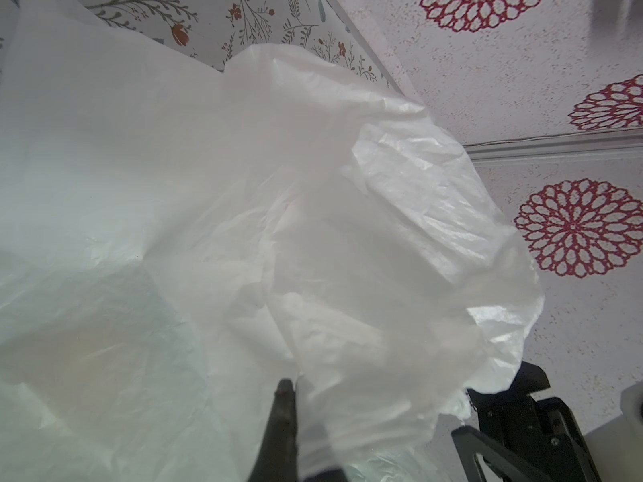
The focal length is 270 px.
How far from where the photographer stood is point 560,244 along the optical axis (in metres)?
0.664

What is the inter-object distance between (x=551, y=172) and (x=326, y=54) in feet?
2.118

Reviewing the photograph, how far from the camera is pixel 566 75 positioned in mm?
514

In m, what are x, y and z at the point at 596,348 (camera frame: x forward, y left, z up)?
(0.595, -0.559, -0.205)

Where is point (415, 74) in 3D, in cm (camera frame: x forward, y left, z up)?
(55.4, -18.6, 31.4)

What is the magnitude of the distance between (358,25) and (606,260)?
67.4cm

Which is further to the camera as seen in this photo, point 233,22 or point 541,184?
point 541,184

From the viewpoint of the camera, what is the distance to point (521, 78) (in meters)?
0.531

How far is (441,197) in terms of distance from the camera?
15.8 centimetres

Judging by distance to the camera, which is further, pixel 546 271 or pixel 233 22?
pixel 546 271

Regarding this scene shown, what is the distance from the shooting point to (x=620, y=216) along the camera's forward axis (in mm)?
616

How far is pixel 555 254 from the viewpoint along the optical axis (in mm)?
664

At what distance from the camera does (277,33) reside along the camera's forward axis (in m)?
0.320

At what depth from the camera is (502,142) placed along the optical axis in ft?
2.407

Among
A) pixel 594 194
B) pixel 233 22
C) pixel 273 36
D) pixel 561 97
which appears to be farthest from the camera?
pixel 594 194

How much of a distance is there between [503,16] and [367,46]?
199 mm

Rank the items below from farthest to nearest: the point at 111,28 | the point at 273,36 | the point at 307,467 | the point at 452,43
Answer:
the point at 452,43
the point at 273,36
the point at 111,28
the point at 307,467

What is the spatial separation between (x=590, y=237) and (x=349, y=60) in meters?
0.641

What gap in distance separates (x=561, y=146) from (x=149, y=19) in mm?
854

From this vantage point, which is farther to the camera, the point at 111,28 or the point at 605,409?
the point at 605,409

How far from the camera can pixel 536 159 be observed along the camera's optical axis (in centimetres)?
72.0

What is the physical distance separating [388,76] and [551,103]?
1.170 feet

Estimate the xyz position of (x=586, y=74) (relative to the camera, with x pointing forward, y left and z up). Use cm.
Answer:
(50.7, -46.2, 27.2)
